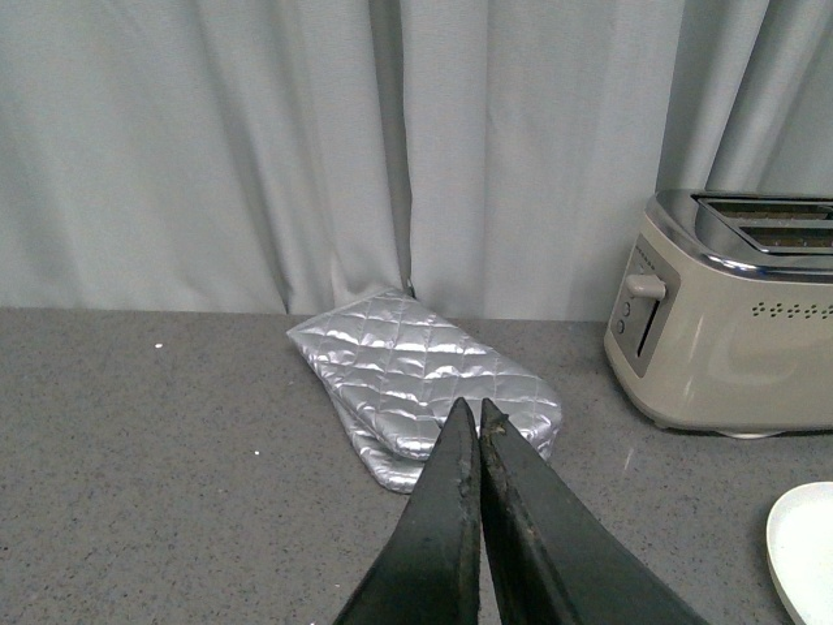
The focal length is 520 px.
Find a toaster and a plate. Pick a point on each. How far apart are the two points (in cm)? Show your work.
Toaster: pixel (719, 335), depth ≈ 42.3 cm
Plate: pixel (799, 526), depth ≈ 40.2 cm
Gap in the image plane ≈ 15.7 cm
Depth gap = 42.3 - 40.2 = 2.1 cm
Distance = √(gap in the image plane² + depth gap²) = √(15.7² + 2.1²) = 15.8 cm
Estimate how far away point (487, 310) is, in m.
0.647
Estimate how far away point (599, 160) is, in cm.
53.0
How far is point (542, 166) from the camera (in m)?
0.541
